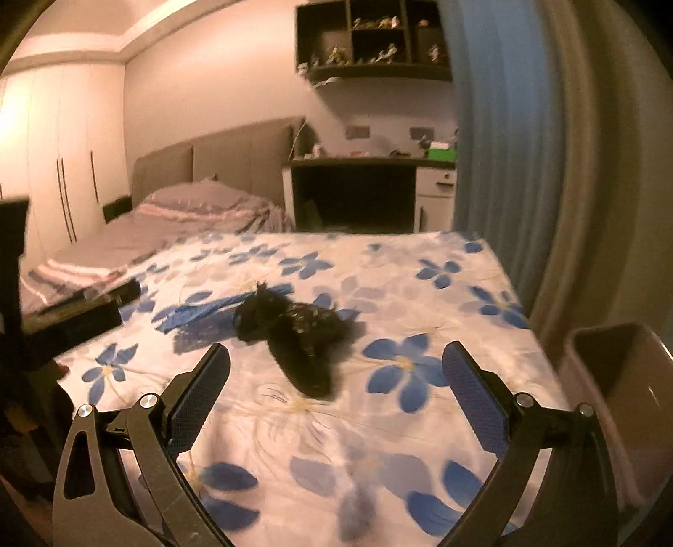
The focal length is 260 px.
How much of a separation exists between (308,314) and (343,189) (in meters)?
1.473

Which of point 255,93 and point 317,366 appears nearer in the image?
point 317,366

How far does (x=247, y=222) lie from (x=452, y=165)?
1112 millimetres

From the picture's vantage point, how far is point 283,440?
17.6cm

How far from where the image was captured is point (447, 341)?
273mm

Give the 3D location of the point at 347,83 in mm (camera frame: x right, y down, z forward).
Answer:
(92, -1387, 1511)

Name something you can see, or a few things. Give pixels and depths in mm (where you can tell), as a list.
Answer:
- flowered cloth (378, 294): 371 mm
- blue rag (197, 314): 283 mm
- crumpled black plastic bag (294, 332): 228 mm
- grey trash bin (618, 391)

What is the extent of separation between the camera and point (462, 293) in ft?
1.173

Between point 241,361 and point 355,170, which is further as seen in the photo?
point 355,170

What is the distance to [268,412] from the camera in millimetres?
202

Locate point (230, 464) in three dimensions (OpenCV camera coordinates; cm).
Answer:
(-8.2, 14.7, 15.1)

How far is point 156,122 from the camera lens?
1.808 m

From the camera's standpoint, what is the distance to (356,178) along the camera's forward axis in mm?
1518

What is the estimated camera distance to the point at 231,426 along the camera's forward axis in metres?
0.185

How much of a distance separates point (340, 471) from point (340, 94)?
2028 millimetres

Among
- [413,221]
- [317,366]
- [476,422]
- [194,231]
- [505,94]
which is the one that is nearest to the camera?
[476,422]

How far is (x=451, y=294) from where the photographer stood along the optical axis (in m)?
0.359

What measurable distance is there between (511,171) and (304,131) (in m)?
1.507
